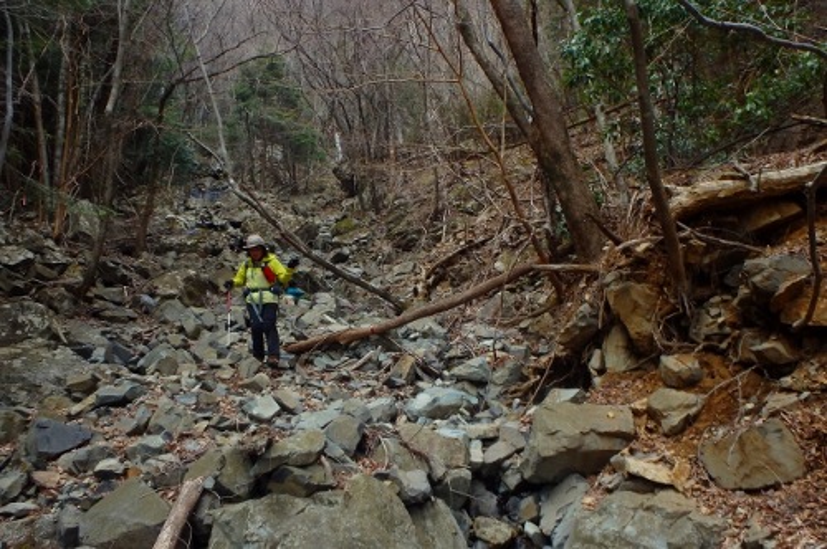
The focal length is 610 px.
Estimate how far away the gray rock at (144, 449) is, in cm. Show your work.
Edges: (127, 455), (168, 439)
Real size ~ 35.2 cm
Size in pixels = sqrt((168 - 127)**2 + (455 - 439)**2) = 44 px
Distance from the camera = focal length * real size / size in pixels = 610 * 35.2 / 44 = 488.0 cm
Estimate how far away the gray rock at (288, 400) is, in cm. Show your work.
Edges: (272, 397), (300, 397)
Real size ~ 26.9 cm
Size in pixels = 300 - 272 = 28 px
Distance from the camera = focal length * real size / size in pixels = 610 * 26.9 / 28 = 586.0 cm
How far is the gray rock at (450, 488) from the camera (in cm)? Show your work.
Edges: (469, 470), (444, 502)
Real size ~ 30.9 cm
Size in pixels = sqrt((469 - 444)**2 + (502 - 470)**2) = 41 px
Distance from the camera = focal length * real size / size in pixels = 610 * 30.9 / 41 = 459.7 cm
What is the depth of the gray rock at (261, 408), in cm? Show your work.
Edges: (242, 408), (281, 408)
Real size ~ 36.4 cm
Size in pixels = 281 - 242 = 39 px
Distance from the camera = focal length * real size / size in pixels = 610 * 36.4 / 39 = 569.3 cm
